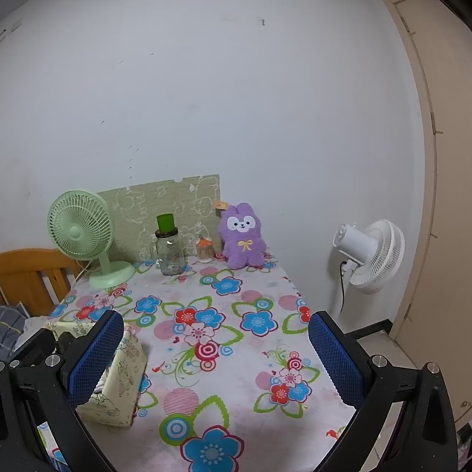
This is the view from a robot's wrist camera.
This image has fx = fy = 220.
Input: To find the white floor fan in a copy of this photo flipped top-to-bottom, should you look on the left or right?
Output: right
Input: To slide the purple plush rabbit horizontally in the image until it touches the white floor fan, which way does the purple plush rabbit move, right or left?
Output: right
